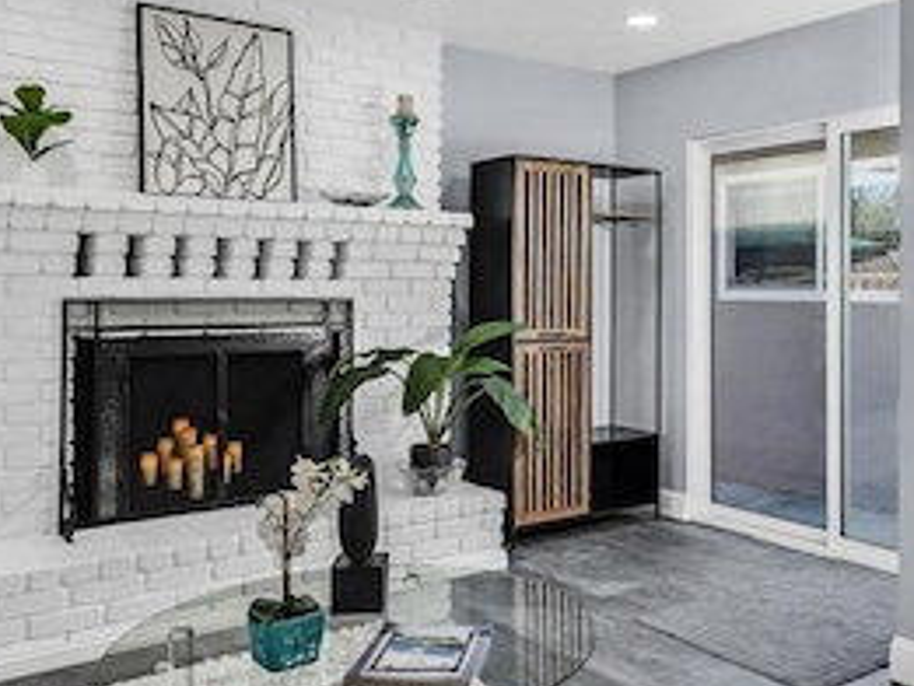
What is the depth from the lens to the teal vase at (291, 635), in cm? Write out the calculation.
Edges: (247, 637), (324, 637)
Real size parallel to the image plane ≈ 15.8 cm
Size in pixels = 324 - 247 = 77 px
Focal length ≈ 1020 px
Distance from the camera = focal length * real size / size in pixels = 1020 * 15.8 / 77 = 209.3 cm
